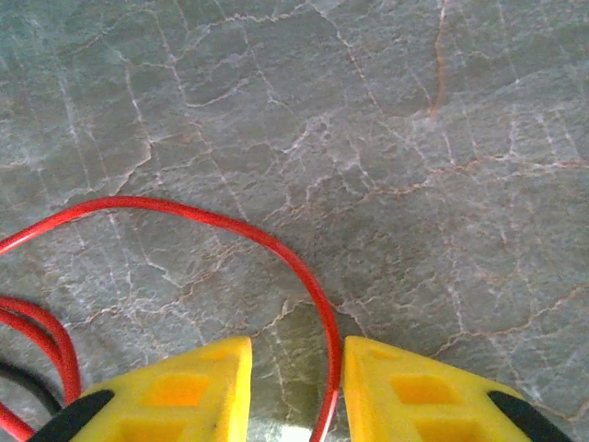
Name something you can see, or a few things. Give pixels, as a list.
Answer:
- single red strand (230, 226)

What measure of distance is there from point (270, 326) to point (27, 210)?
0.082 meters

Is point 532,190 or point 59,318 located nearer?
point 532,190

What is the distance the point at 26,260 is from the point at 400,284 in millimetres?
111

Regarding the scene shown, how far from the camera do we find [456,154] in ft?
0.287

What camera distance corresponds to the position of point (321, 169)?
93 mm

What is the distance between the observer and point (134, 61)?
10.1 cm

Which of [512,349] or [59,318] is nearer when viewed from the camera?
[512,349]

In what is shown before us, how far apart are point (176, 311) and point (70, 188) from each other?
0.049 meters

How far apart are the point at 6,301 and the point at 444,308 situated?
0.415 ft

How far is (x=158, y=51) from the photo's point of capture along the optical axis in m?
0.100

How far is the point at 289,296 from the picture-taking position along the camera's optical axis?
95 millimetres

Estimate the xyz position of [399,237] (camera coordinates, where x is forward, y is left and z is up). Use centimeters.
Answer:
(9.0, -2.5, -0.5)

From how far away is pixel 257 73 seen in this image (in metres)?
0.095

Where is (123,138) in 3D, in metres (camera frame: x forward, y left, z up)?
(0.103, 0.050, 0.023)

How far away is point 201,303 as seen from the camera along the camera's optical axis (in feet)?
0.327

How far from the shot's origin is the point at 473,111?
0.284ft
